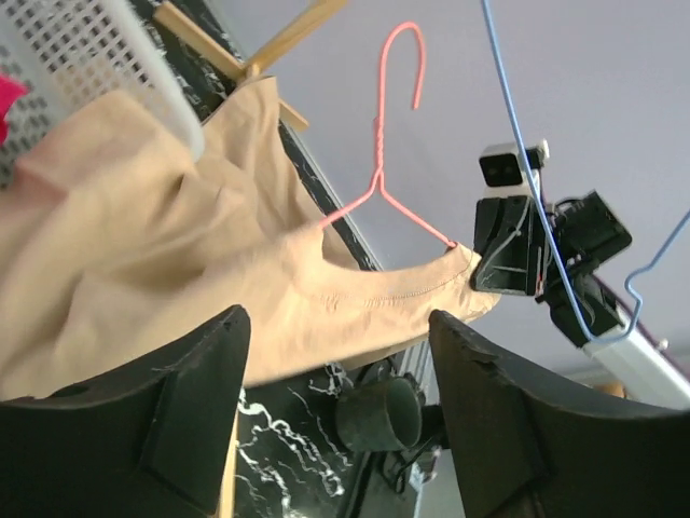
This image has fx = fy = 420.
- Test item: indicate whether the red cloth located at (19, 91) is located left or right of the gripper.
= left
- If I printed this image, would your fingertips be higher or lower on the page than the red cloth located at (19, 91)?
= Lower
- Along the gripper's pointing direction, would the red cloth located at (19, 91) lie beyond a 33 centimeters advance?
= No
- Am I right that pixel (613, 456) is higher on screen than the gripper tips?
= No
